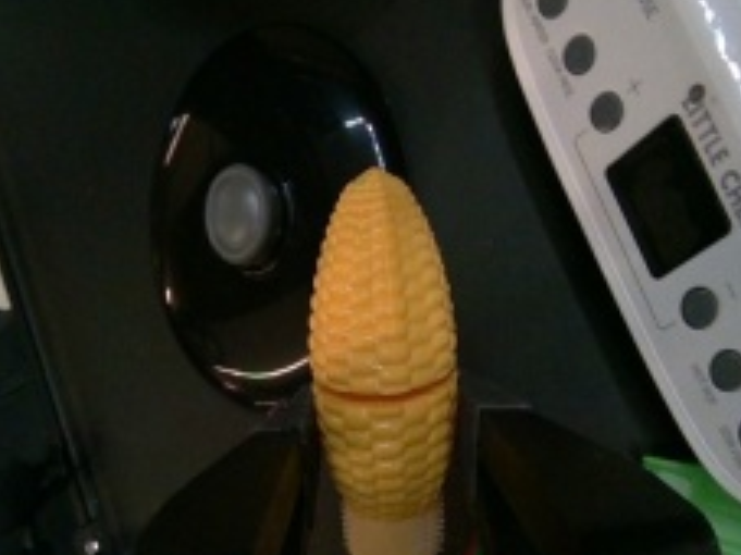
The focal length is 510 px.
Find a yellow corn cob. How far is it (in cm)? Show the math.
Position in the image: (380, 321)
Edges: (315, 373), (455, 373)
Apparent span = 455 - 315 = 140 px
Real span ≈ 3.3 cm
Distance from the camera = focal length × real span / apparent span = 510 × 3.3 / 140 = 12.0 cm
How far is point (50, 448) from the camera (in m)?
0.264
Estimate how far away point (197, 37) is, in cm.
23.2
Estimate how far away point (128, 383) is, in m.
0.250
